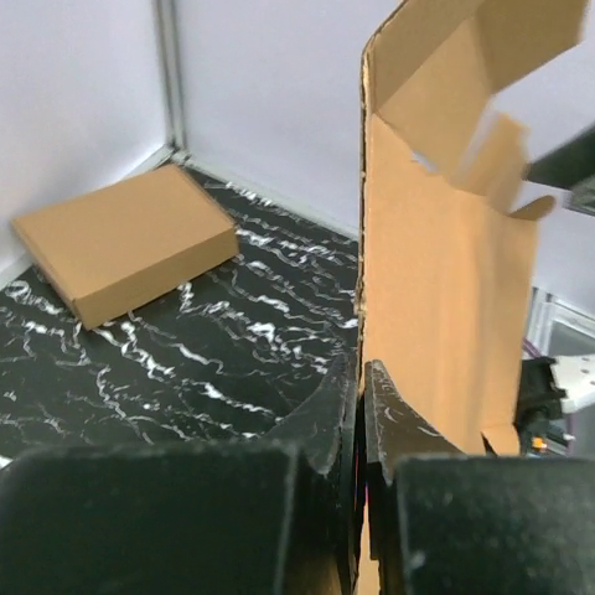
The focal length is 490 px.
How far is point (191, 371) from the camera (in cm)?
67.4
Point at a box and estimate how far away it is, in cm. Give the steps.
Position in the image: (113, 247)
Edge pixels: (47, 276), (211, 199)
Size in pixels = √((211 − 47)² + (276 − 199)²) = 181 px
Physical size ≈ 26.2 cm
Distance = focal length × physical size / size in pixels = 490 × 26.2 / 181 = 70.9 cm
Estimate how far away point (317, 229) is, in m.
0.894
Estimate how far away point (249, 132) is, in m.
0.903
